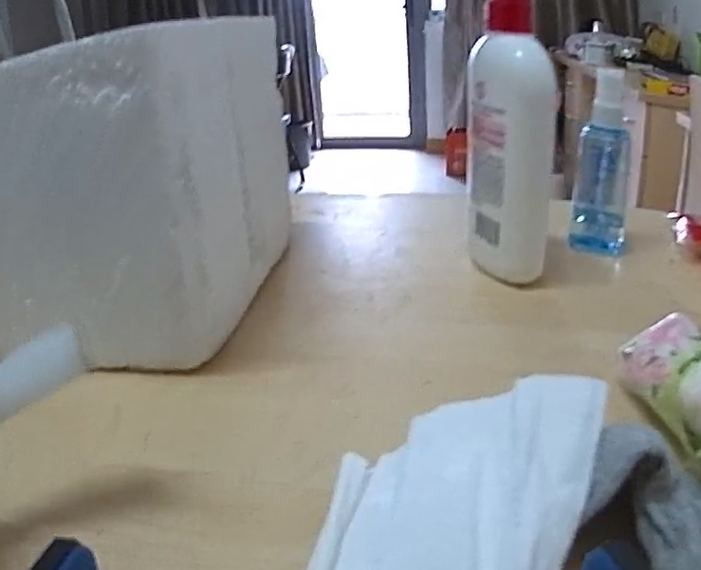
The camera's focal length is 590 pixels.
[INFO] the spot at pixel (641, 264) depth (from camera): 14in
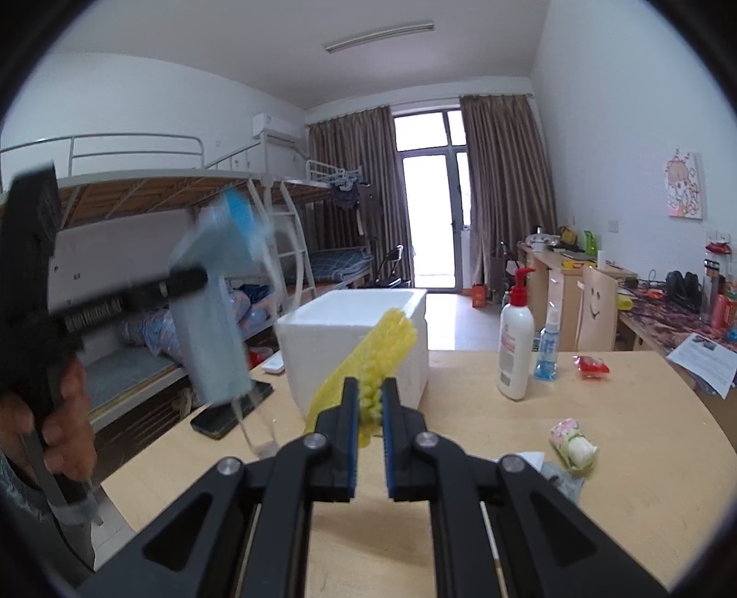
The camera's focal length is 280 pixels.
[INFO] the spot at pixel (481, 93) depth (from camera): 105in
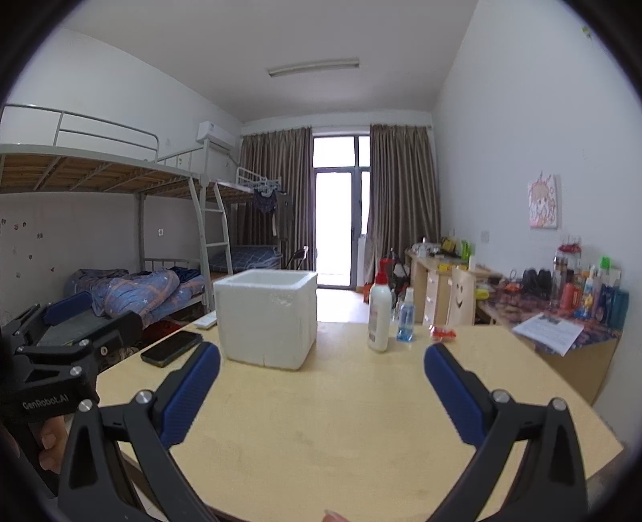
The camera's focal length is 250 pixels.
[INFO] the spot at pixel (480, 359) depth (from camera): 17in
